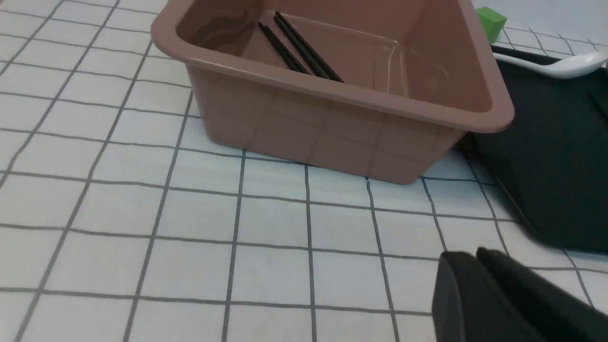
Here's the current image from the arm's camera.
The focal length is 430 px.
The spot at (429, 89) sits 0.384 m from the camera.
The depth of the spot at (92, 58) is 0.369 m.
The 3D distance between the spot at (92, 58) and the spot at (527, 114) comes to 0.405 m.
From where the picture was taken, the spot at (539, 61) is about 0.515 m away.
